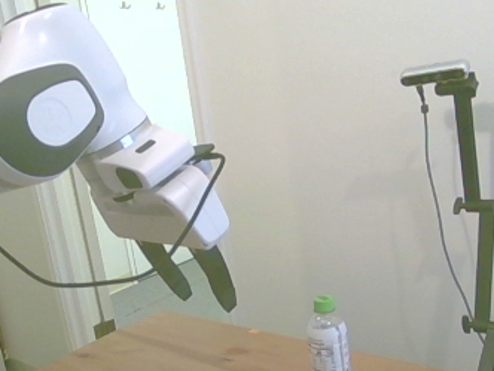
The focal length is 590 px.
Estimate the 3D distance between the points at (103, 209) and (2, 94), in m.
0.22
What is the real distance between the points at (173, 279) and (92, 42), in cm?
28.8
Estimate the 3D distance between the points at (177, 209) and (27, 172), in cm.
13.5
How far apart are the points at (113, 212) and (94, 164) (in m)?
0.11
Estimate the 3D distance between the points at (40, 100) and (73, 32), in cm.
8.0
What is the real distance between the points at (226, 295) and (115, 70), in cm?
26.0
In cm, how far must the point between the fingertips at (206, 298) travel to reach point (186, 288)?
4.0
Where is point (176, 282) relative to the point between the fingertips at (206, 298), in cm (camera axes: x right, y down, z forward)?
-3.7, -1.8, 1.9
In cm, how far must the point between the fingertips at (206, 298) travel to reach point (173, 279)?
4.9
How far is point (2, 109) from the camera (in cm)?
47.3
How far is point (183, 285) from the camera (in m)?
0.72
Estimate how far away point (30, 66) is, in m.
0.50
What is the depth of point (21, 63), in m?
0.50
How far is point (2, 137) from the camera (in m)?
0.47
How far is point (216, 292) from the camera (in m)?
0.64
